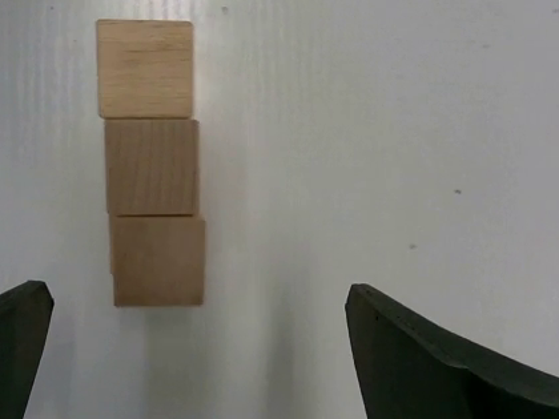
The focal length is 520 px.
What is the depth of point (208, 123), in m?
0.21
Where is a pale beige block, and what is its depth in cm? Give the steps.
Location: (144, 55)
Endpoints: (144, 21), (144, 117)
Span in pixels = 117 − 21 = 96 px
Real span ≈ 2.9 cm
Distance = focal length × real span / span in pixels = 520 × 2.9 / 96 = 15.7 cm
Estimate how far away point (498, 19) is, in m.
0.21
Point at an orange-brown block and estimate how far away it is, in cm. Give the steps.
Location: (159, 252)
Endpoints: (112, 262), (204, 262)
Span in pixels = 204 − 112 = 92 px
Real span ≈ 3.0 cm
Distance = focal length × real span / span in pixels = 520 × 3.0 / 92 = 17.0 cm
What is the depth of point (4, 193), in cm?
20.3
